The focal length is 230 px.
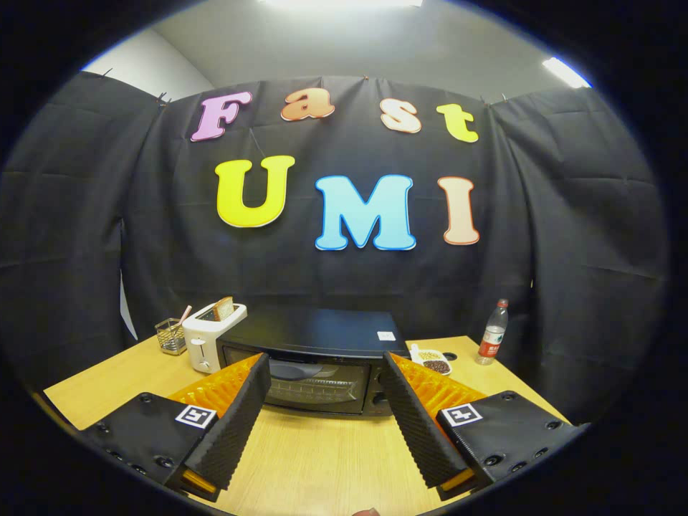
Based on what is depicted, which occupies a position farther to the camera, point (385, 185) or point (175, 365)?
point (385, 185)

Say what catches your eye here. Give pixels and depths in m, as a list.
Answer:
- black box-shaped toaster oven [312, 362]: 0.322 m

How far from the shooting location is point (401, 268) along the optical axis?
749 millimetres

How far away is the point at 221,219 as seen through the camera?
0.716 metres

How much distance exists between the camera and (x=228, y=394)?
0.269ft

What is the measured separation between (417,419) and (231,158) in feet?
3.048

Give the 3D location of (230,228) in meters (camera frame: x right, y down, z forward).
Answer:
(-0.387, -0.116, 0.719)

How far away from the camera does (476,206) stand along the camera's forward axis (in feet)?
2.470

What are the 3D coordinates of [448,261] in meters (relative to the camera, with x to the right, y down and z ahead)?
(0.371, 0.012, 0.756)

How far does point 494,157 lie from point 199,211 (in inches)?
47.86

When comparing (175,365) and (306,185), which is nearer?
(175,365)

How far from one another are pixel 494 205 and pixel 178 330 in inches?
47.15

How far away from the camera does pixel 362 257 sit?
0.743m

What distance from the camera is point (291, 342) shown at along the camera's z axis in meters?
0.359

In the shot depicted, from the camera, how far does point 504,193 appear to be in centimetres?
73.0

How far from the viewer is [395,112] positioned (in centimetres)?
73.3

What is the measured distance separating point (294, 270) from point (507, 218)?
2.760ft
